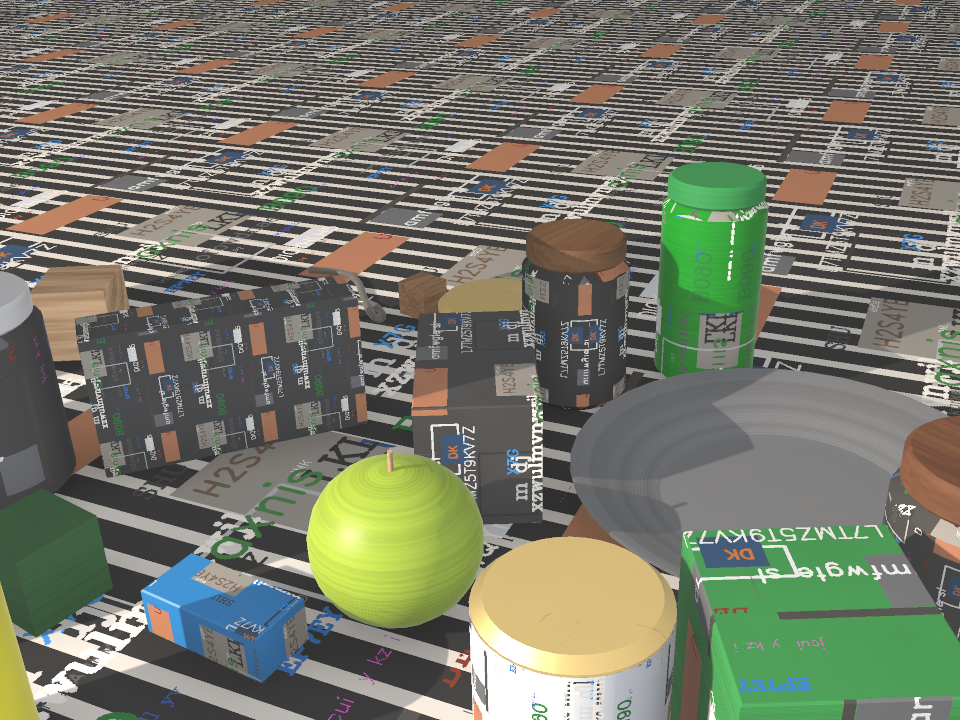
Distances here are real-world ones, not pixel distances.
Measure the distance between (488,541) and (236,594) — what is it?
13.9cm

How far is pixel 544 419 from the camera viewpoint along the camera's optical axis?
2.215 feet

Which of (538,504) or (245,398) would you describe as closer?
(538,504)

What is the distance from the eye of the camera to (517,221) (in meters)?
1.02

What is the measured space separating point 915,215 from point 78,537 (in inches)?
32.24

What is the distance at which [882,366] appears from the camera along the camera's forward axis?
0.73 m

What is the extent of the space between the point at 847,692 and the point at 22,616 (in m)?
0.38

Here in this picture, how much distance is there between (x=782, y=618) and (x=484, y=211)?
766 mm

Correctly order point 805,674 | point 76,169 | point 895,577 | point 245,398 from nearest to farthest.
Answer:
1. point 805,674
2. point 895,577
3. point 245,398
4. point 76,169

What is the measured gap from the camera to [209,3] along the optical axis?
2.44 m

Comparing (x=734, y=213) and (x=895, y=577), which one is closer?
(x=895, y=577)

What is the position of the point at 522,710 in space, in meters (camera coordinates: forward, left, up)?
(0.318, -0.013, -0.106)

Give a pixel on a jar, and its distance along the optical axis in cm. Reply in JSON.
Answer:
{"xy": [577, 310], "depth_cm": 64.6}

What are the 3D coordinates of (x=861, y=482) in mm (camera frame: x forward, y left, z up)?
(594, -216, -69)

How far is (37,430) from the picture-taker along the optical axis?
58.4cm

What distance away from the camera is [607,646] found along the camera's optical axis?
12.23 inches

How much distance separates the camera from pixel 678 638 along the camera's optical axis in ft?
1.24

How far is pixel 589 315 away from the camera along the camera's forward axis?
0.65m
